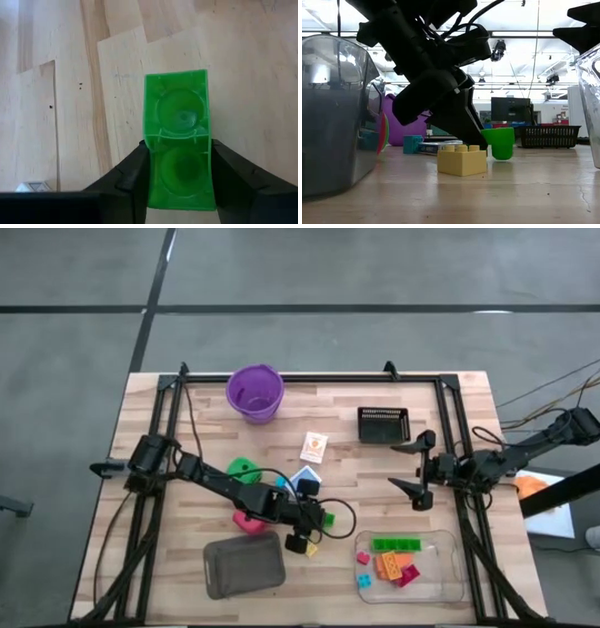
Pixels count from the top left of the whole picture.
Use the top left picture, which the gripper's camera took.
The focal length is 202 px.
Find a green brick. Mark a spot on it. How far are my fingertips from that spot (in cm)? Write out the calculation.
Where the fingertips would meet: at (179, 149), depth ≈ 11.0 cm
Green brick: at (177, 134), depth ≈ 9.7 cm
Forward = object depth - fingertip depth = 9.7 - 11.0 = -1.3 cm
Right of the fingertips ≈ -0.2 cm
Down from the fingertips ≈ -0.9 cm
Total distance = sqrt(forward^2 + right^2 + down^2) = sqrt((-1.3)^2 + (-0.2)^2 + (-0.9)^2) = 1.6 cm
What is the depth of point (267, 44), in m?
0.133
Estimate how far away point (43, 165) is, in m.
0.154
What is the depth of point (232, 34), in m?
0.142
